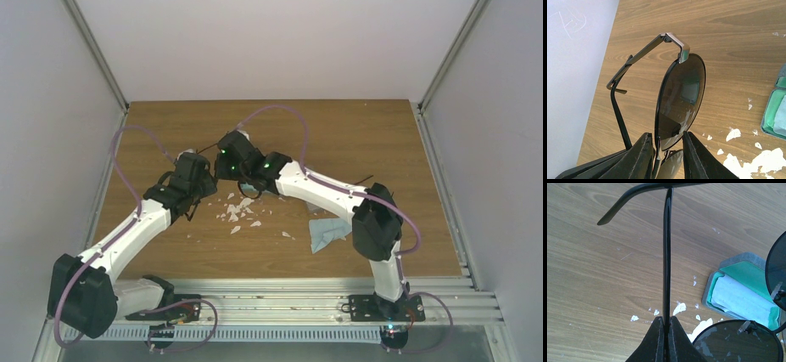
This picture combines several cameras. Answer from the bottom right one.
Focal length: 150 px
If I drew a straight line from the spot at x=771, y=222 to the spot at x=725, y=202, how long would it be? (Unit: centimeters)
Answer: 14.0 cm
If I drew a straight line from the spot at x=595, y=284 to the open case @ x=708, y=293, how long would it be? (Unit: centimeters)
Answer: 17.9 cm
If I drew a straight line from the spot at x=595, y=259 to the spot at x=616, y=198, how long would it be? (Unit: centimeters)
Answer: 11.3 cm
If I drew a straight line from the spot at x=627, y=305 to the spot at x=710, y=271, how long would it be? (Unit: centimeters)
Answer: 15.9 cm
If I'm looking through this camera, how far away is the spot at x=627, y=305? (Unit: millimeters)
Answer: 216 mm
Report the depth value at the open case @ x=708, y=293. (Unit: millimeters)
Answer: 252 mm
